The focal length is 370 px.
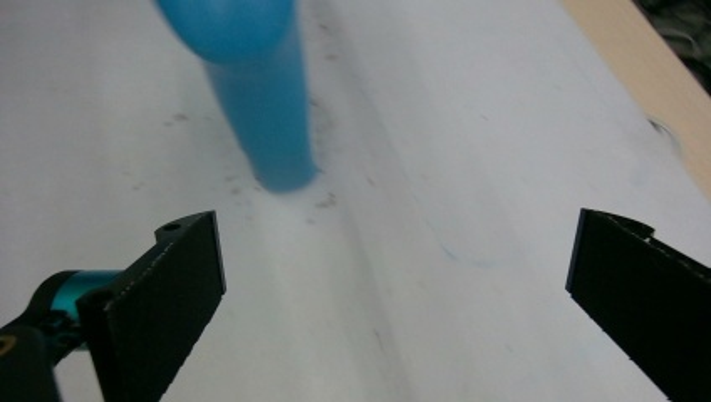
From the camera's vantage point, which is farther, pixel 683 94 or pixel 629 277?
pixel 683 94

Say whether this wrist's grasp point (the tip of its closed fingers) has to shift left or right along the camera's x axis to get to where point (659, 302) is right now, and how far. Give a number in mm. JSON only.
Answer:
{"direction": "right", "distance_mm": 50}

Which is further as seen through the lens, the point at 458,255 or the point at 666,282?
the point at 458,255

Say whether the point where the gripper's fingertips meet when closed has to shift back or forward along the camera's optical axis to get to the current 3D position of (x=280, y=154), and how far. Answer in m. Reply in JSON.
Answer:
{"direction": "forward", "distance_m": 0.085}

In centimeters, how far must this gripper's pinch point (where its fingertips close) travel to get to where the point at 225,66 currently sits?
7.9

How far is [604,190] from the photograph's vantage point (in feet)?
0.878

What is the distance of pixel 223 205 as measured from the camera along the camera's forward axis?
0.252 m

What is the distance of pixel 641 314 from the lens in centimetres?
7.4

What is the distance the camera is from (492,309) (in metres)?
0.237

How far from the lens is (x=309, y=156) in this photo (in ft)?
0.730

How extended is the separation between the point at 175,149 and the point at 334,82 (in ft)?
0.425

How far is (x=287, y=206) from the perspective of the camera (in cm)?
25.3

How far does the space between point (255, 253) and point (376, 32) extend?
0.674 feet

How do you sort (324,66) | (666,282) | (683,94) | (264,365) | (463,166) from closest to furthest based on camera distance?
1. (666,282)
2. (264,365)
3. (463,166)
4. (324,66)
5. (683,94)

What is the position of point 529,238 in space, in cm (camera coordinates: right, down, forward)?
(12.1, 2.7, 25.3)

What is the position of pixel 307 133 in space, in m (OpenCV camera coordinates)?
(-0.026, -0.037, 0.202)

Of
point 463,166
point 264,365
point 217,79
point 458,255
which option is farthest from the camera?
point 463,166

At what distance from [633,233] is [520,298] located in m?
0.182

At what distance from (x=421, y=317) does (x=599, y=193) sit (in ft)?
0.532

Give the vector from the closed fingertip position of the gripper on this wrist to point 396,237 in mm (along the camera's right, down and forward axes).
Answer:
(20, 18, 138)

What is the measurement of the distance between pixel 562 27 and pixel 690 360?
331 mm

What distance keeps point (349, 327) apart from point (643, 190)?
238 mm

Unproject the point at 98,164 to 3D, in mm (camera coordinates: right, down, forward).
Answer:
(-183, -25, 257)

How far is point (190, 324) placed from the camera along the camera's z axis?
8.1 centimetres

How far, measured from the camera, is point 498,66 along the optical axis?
29.9cm

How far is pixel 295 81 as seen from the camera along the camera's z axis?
6.18 inches
